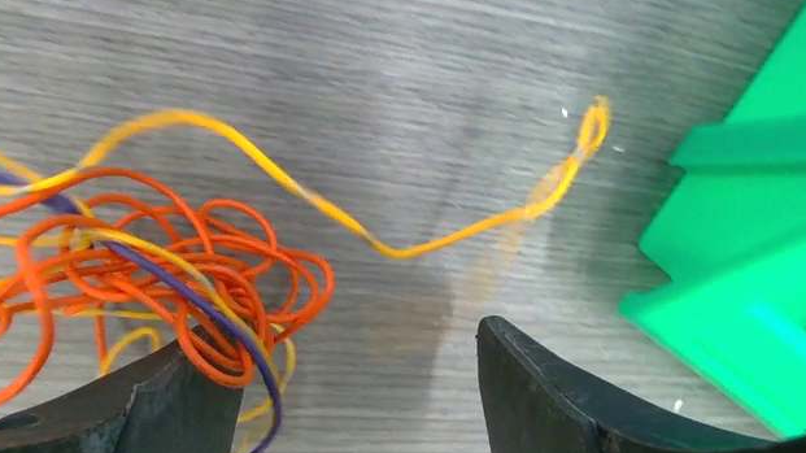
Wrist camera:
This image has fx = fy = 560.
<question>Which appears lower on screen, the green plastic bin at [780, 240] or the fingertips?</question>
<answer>the fingertips</answer>
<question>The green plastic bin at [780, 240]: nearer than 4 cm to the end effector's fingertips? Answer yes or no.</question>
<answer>no</answer>
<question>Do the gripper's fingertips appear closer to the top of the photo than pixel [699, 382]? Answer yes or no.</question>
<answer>yes</answer>
